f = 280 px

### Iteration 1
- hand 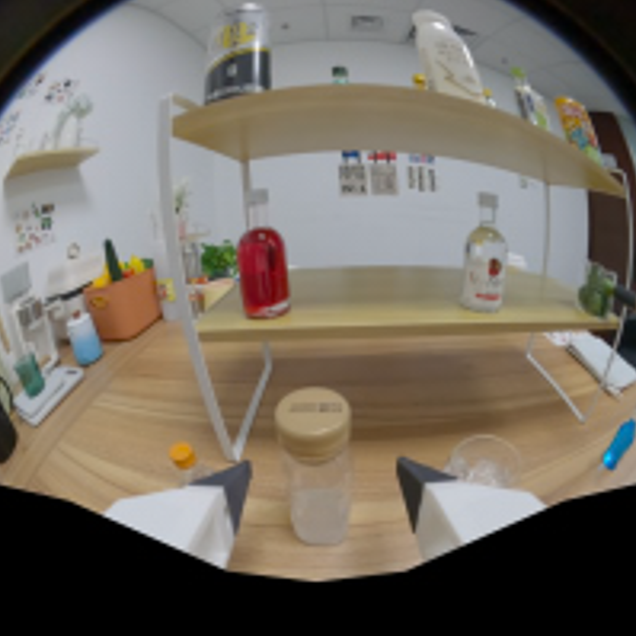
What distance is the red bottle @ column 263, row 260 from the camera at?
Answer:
Maybe 7.9 inches.
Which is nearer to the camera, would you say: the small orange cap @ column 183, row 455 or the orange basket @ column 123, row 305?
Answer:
The small orange cap.
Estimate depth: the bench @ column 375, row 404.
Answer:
Maybe 13.7 inches.

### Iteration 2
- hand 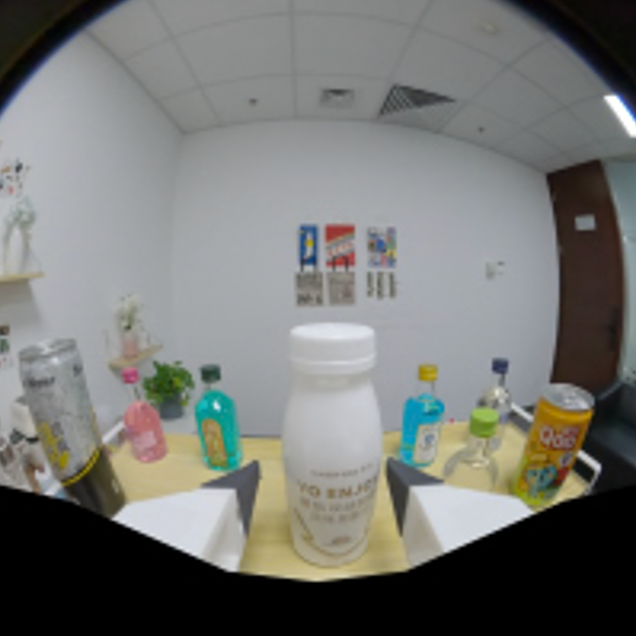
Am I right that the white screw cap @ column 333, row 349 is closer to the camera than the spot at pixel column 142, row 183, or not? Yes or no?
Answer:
Yes.
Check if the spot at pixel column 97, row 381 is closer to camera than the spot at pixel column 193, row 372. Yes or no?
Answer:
Yes.
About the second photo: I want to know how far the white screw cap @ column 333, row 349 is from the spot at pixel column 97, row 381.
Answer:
Looks like 54.2 inches.
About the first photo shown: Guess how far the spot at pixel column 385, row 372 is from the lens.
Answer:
Depth: 16.4 inches.

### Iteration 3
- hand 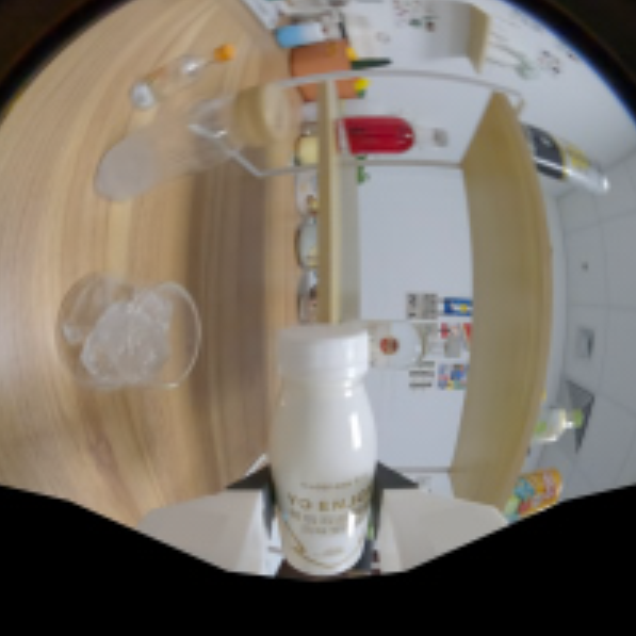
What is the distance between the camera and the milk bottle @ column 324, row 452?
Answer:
Depth: 3.5 inches.
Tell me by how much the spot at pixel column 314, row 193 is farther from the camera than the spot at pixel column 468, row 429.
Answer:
About 10.3 inches further away.
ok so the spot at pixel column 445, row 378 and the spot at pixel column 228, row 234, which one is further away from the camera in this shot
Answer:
I think the spot at pixel column 445, row 378.
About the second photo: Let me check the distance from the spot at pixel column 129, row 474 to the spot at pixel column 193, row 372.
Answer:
Around 76.4 inches.
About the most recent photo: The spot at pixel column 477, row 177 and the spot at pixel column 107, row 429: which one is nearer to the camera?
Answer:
It looks like the spot at pixel column 107, row 429 is nearer.
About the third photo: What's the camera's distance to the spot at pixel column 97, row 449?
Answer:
That's 5.7 inches.
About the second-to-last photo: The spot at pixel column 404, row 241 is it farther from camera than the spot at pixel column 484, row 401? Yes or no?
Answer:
Yes.
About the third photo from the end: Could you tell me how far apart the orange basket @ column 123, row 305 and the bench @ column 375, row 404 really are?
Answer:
Straight line: 23.1 inches.
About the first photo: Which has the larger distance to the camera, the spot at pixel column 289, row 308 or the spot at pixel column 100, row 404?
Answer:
That's the spot at pixel column 100, row 404.
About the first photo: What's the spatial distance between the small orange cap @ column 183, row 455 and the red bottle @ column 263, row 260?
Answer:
Looks like 6.0 inches.
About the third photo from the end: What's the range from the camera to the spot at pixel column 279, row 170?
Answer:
Close to 70.6 inches.
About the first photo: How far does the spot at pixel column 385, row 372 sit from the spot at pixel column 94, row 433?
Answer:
Straight line: 18.2 inches.
